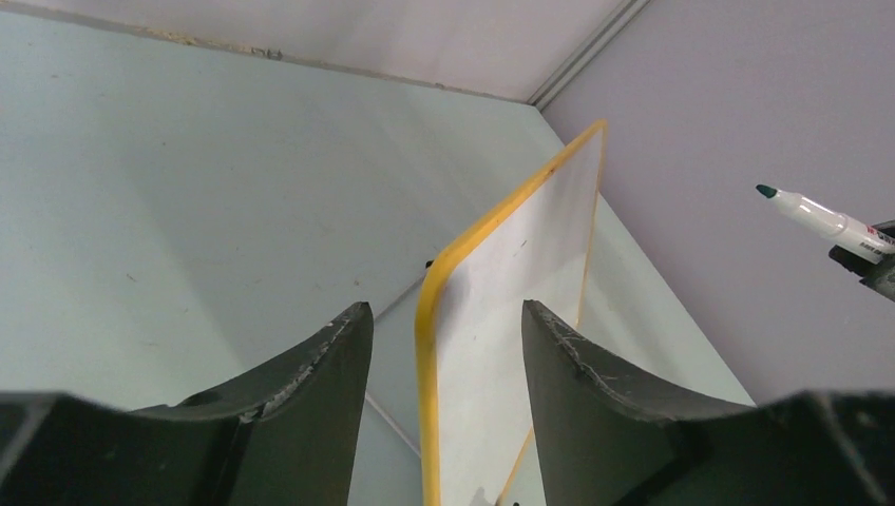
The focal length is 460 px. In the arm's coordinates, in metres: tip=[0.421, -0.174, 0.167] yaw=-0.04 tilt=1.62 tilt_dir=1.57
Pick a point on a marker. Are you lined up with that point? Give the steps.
Marker: at (856, 236)
Going straight down, the gripper lands at: (445, 311)
Gap right in the picture: about 0.112 m
Gap up in the picture: about 0.024 m
Picture right, in the arm's axes = (cos(yaw), sin(yaw)) = (cos(-0.04), sin(-0.04)) = (0.999, -0.040)
Picture up, in the arm's axes = (-sin(yaw), cos(yaw)) = (0.040, 0.999)
Move = gap right * picture right + gap up * picture up = 0.112 * (0.999, -0.040) + 0.024 * (0.040, 0.999) = (0.113, 0.019) m
New position = tip + move = (0.421, -0.174) + (0.113, 0.019) = (0.534, -0.155) m
Distance to move = sqrt(0.113^2 + 0.019^2) = 0.115 m
Lined up (within 0.02 m)? 0.115 >= 0.02, so no
